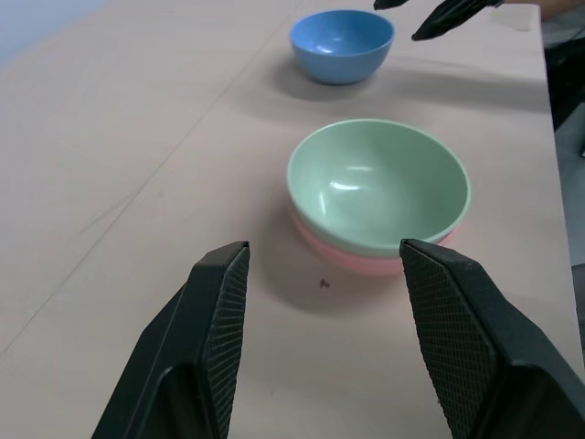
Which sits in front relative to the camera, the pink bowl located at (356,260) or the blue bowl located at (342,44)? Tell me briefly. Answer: The pink bowl is closer.
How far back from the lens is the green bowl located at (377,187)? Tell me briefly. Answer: The camera is 33.0 centimeters from the green bowl located at (377,187).
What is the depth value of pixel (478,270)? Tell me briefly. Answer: Looks like 7.4 centimeters.
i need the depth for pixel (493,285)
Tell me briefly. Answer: Looks like 7.0 centimeters.
